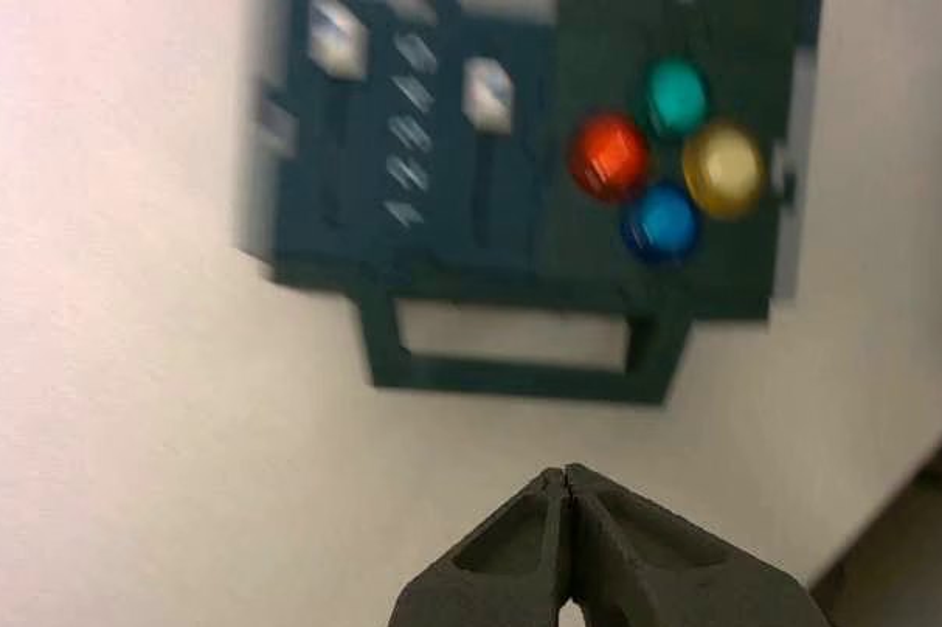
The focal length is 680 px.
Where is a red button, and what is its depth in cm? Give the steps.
Location: (607, 151)
Edges: (608, 114), (608, 200)
Size in pixels = 200 - 114 = 86 px
Real size ≈ 3.3 cm
Distance = focal length × real size / size in pixels = 680 × 3.3 / 86 = 26.1 cm
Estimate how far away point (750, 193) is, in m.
0.259
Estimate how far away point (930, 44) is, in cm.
36.6
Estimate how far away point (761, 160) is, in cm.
26.1
